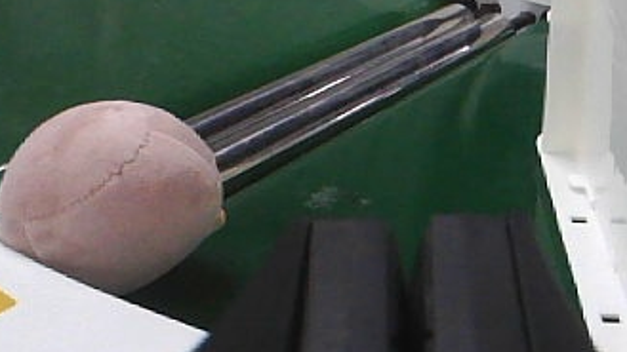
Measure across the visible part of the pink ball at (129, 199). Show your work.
Real size ≈ 8.3 cm
Edge pixels: (21, 145), (205, 237)
Size in the image = √((205 - 21)² + (237 - 145)²) = 206 px
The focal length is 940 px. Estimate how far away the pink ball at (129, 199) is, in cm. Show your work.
Distance from the camera = focal length × real size / size in the image = 940 × 8.3 / 206 = 37.9 cm
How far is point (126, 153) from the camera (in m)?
0.375
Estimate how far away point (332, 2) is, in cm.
77.2
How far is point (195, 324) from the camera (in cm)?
39.0
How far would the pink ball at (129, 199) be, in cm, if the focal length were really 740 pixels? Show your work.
Distance from the camera = focal length × real size / size in the image = 740 × 8.3 / 206 = 29.8 cm
